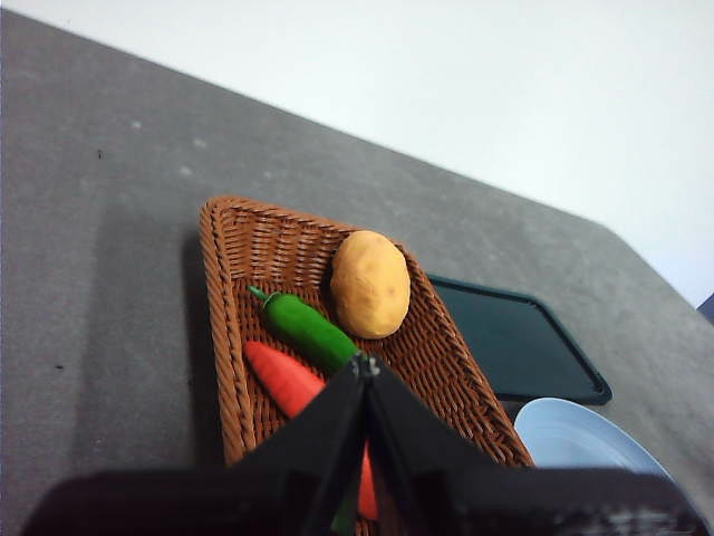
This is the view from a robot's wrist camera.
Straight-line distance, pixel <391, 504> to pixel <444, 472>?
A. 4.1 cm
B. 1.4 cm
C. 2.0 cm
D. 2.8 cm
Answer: A
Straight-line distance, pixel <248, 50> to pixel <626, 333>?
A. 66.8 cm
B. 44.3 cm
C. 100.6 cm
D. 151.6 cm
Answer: A
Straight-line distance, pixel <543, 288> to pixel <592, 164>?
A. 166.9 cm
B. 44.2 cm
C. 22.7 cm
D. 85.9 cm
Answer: B
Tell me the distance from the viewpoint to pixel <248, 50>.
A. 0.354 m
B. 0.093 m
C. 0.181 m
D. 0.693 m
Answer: D
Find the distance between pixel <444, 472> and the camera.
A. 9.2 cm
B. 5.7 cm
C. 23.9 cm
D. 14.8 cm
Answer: B
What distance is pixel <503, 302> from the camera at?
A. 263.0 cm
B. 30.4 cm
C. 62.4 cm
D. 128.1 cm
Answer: C
